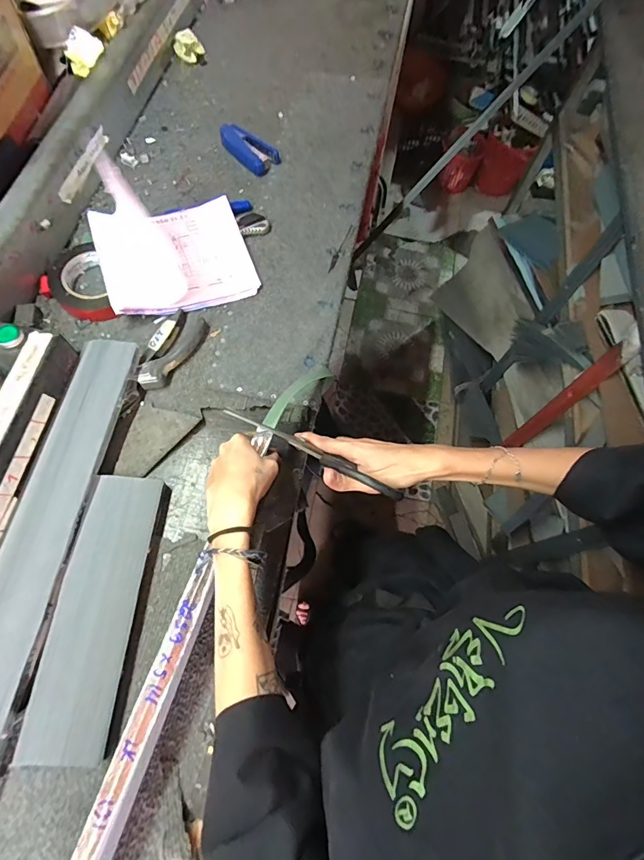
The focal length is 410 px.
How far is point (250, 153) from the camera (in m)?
0.680
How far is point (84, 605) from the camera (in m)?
0.416
